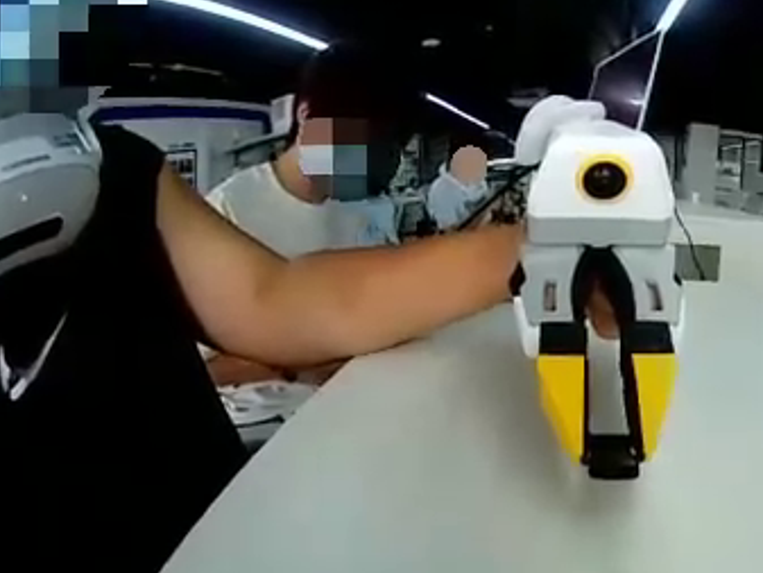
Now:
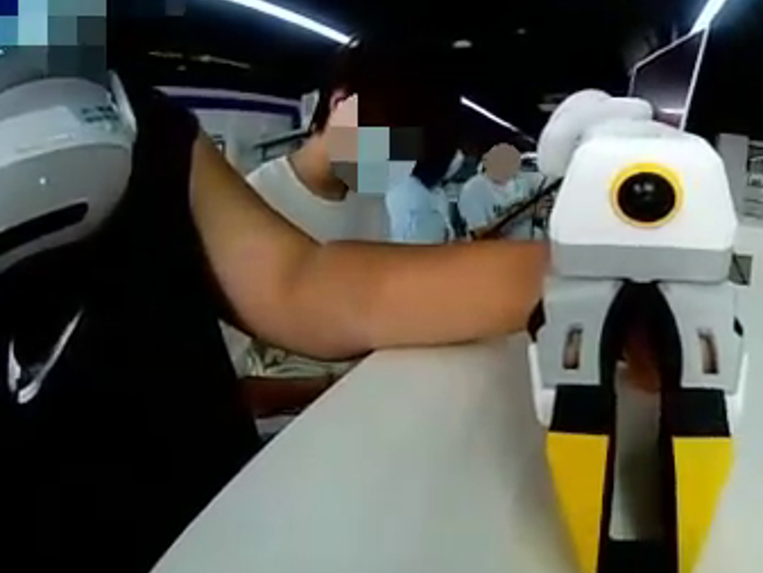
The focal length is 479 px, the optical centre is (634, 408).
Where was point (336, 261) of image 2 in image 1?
[311, 279]
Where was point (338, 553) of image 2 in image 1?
[326, 542]
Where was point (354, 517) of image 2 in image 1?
[338, 511]
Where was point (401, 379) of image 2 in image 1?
[375, 387]
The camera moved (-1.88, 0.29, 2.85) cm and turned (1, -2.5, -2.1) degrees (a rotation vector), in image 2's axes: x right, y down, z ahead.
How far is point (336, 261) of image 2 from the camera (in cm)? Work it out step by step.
In image 1: (311, 279)
Lens distortion: too large to triangulate
Estimated depth: about 29.8 cm
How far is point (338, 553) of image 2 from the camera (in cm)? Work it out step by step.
In image 1: (326, 542)
Lens distortion: too large to triangulate
Estimated depth: about 14.2 cm
